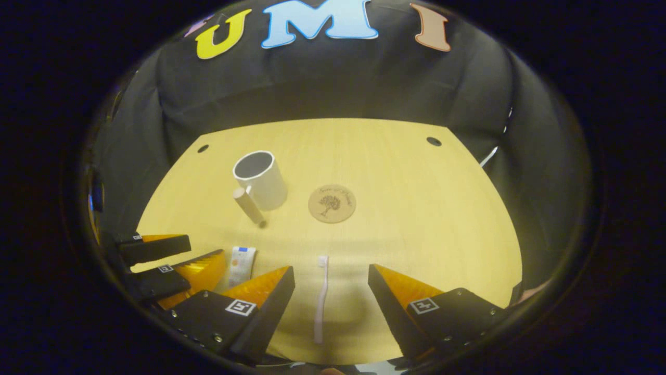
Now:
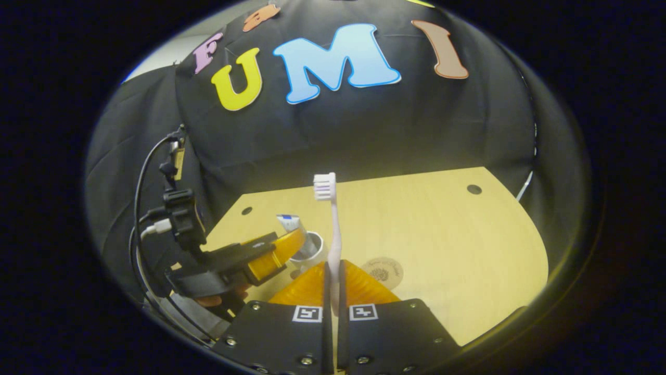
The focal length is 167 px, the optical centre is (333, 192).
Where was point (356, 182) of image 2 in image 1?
[315, 119]
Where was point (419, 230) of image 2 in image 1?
[373, 165]
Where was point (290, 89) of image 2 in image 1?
[267, 37]
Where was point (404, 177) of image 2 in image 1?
[364, 122]
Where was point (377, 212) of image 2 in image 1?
[332, 147]
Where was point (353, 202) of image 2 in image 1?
[309, 138]
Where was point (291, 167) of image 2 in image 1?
[252, 107]
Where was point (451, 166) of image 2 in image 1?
[413, 120]
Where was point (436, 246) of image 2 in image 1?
[390, 180]
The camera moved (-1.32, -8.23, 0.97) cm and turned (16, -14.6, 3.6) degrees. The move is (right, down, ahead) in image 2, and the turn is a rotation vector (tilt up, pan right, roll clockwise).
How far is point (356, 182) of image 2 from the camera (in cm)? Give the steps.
In image 1: (315, 119)
Lens distortion: too large to triangulate
Depth by eye ≈ 63.4 cm
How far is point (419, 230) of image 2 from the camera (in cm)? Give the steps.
In image 1: (373, 165)
Lens distortion: too large to triangulate
Depth by eye ≈ 36.5 cm
